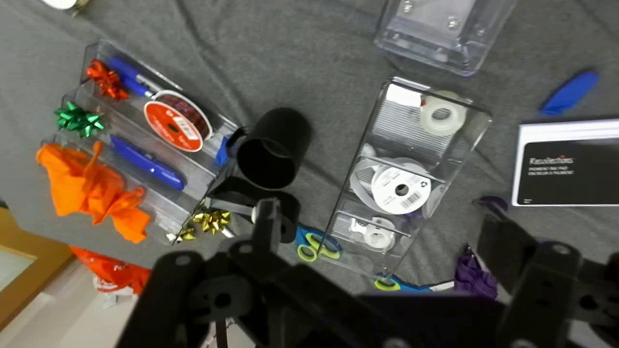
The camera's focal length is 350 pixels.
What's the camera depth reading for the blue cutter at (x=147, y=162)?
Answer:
58.4 centimetres
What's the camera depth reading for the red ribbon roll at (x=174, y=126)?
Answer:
52.4 centimetres
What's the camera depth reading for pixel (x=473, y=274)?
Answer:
56.6 centimetres
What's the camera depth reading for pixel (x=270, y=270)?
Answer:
10.4 centimetres
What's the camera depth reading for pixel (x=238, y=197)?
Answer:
58.2 centimetres
